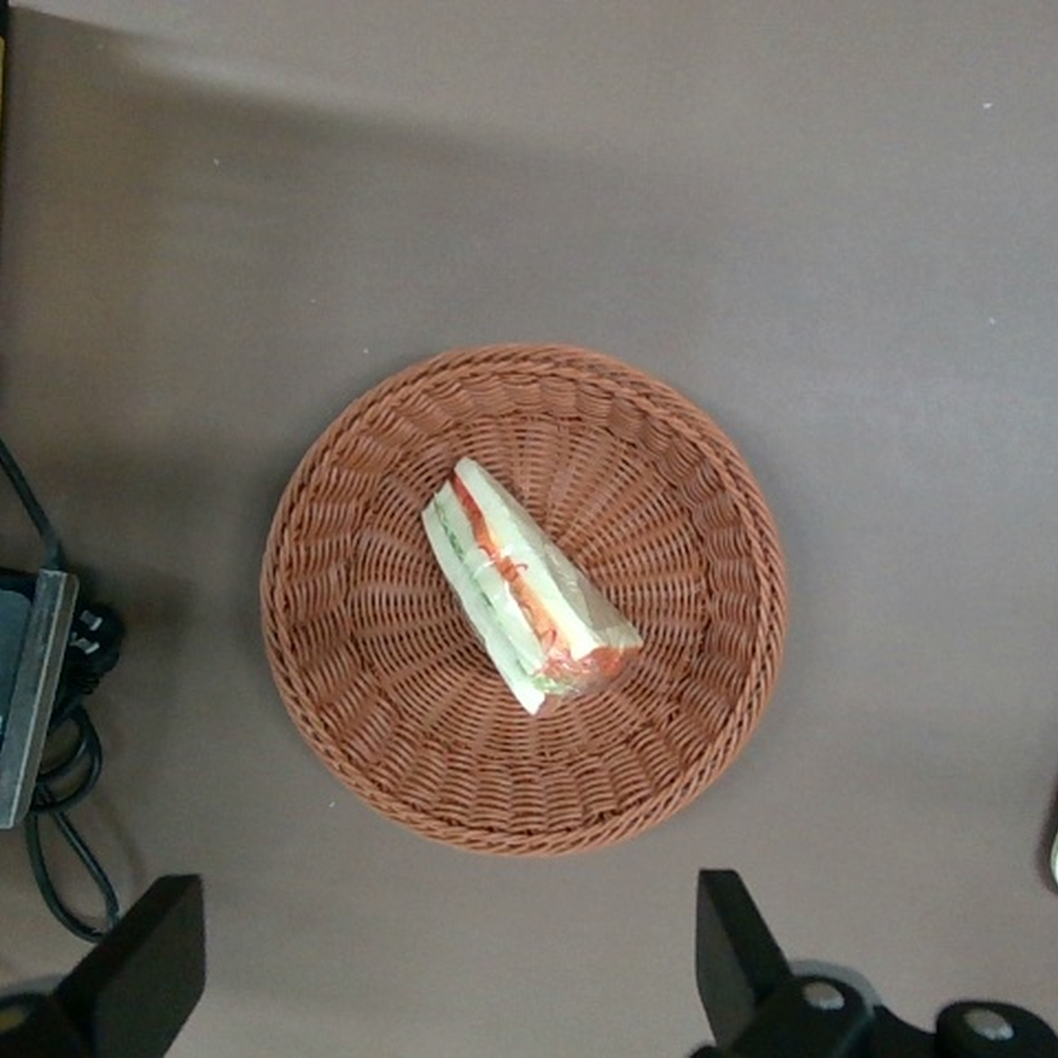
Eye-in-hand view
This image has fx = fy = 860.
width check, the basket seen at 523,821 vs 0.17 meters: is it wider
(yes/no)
Yes.
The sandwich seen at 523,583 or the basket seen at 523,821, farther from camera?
The basket.
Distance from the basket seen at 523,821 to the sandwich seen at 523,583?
16.5 centimeters.
